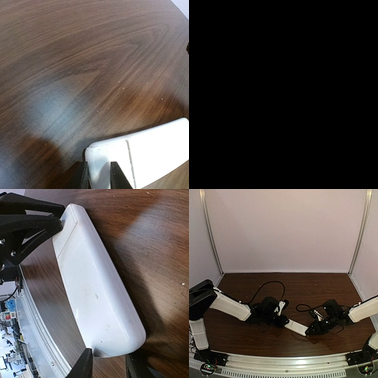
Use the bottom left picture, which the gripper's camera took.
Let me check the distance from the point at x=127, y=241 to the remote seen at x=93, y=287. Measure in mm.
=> about 39 mm
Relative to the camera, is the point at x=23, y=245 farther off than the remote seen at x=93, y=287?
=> yep
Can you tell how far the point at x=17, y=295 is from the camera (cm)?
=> about 57.0 cm
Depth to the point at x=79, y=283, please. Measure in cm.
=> about 10.2 cm
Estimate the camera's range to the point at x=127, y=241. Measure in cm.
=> about 8.5 cm
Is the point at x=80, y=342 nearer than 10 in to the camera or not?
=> yep
